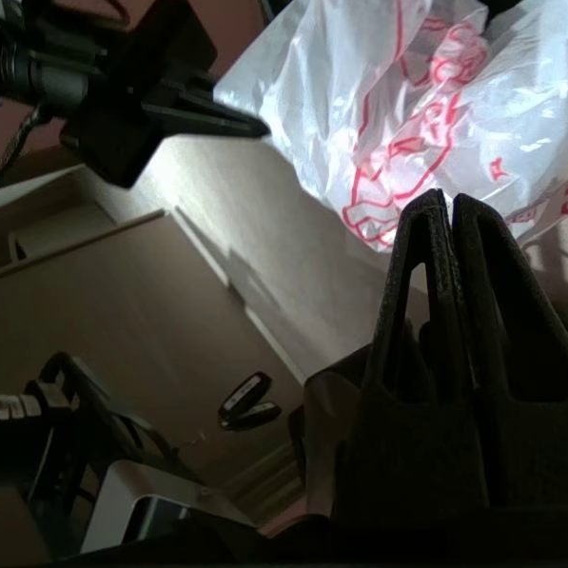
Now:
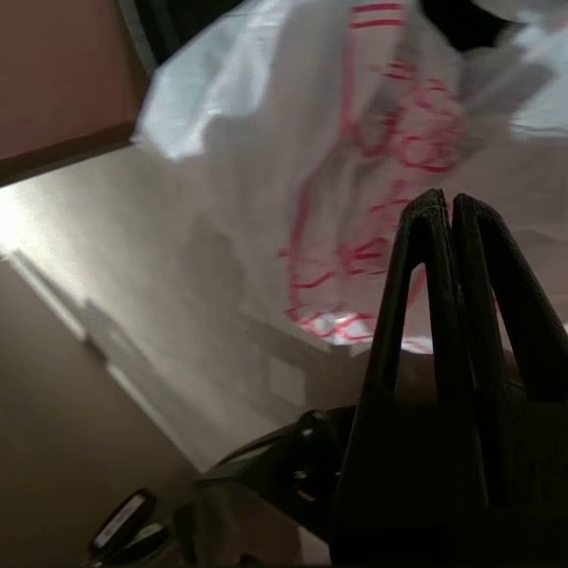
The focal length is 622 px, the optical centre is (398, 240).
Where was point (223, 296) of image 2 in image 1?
[340, 243]
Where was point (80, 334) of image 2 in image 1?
[225, 281]
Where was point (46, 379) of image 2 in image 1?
[195, 315]
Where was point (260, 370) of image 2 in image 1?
[369, 311]
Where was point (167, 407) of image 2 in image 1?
[293, 347]
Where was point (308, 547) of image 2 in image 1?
hidden
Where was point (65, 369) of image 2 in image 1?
[211, 309]
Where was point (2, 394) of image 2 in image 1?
[161, 324]
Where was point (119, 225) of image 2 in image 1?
[257, 181]
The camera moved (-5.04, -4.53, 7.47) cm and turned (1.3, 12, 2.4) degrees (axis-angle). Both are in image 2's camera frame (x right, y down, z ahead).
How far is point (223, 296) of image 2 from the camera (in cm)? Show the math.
Match in image 1: (340, 243)
Lens distortion: small
Without the rotation = (340, 243) rotated by (-1.3, -12, -2.4) degrees = (204, 263)
Disparity in y = 263 − 296 = -33 px
Pixels from centre = 263 − 240 = 23 px
Depth = (focal length × move down − pixels from centre × move ahead) / disparity = (622 × (-4.53) − 23 × 7.47) / (-33) = (-2817.66 − 171.81) / (-33) = -2989.47 / (-33) = 90.6 cm
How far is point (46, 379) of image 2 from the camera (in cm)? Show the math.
Match in image 1: (195, 315)
Lens distortion: small
Without the rotation = (195, 315) rotated by (-1.3, -12, -2.4) degrees = (41, 350)
Disparity in y = 350 − 379 = -29 px
Pixels from centre = 350 − 240 = 110 px
Depth = (focal length × move down − pixels from centre × move ahead) / disparity = (622 × (-4.53) − 110 × 7.47) / (-29) = (-2817.66 − 821.7) / (-29) = -3639.36 / (-29) = 125.5 cm
